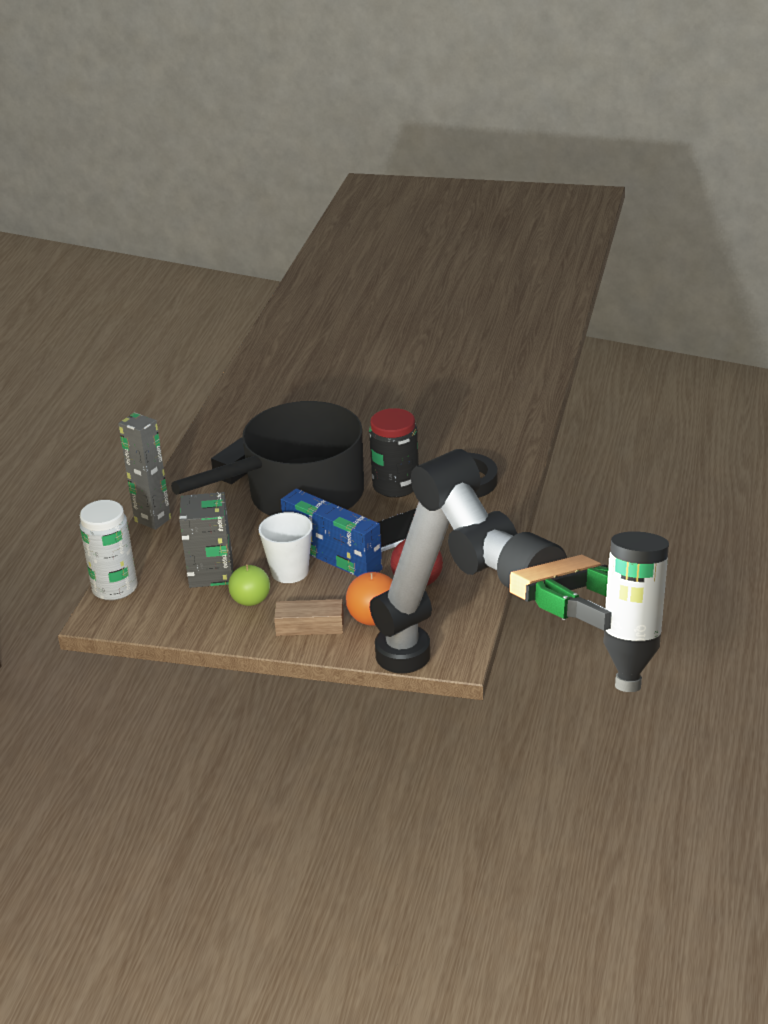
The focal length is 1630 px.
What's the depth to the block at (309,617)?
Approx. 2.44 metres
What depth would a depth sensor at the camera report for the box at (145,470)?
Approx. 2.64 metres
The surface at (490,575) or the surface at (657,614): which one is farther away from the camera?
The surface at (490,575)
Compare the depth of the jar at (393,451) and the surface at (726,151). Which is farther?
The surface at (726,151)
